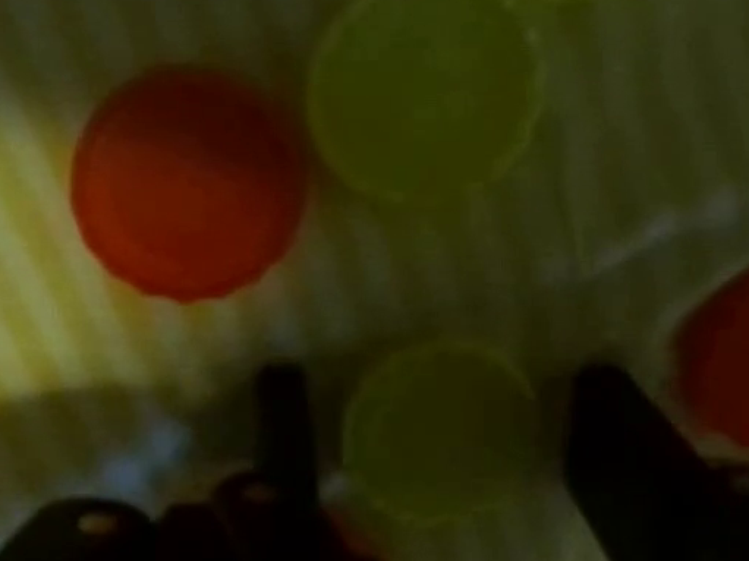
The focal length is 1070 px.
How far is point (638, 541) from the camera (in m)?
0.141
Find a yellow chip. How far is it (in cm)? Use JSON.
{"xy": [437, 440], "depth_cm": 16.2}
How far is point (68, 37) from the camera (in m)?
0.137
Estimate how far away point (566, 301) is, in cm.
15.7
